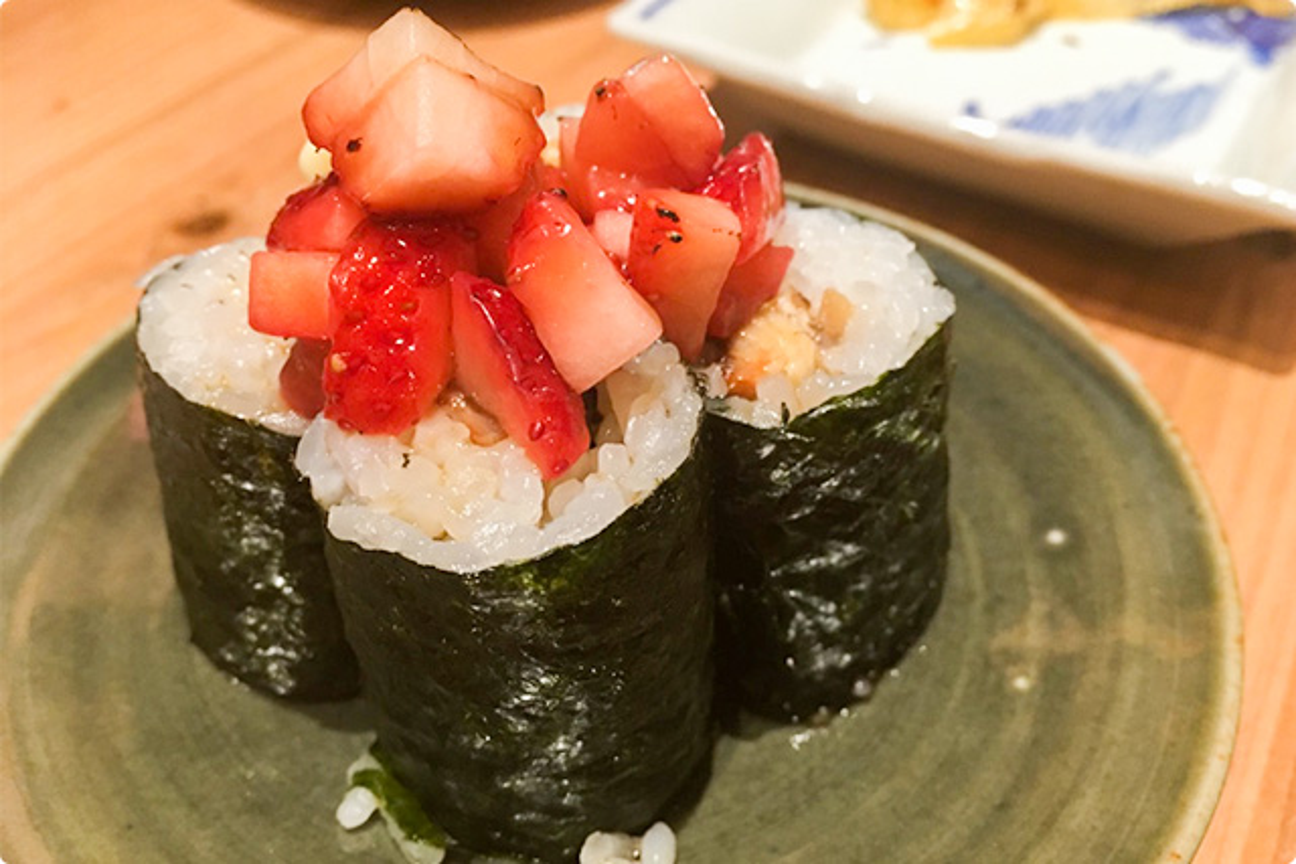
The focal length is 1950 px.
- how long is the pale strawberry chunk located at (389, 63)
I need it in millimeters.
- close to 19 mm
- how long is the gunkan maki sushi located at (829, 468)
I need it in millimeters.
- close to 45 mm
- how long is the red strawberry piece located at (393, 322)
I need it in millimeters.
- close to 17 mm
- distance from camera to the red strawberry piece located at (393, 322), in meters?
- I'd estimate 0.154 m.
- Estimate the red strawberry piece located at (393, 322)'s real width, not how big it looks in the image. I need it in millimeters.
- About 9 mm.
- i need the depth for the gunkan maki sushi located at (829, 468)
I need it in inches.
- 6.7 in or so.
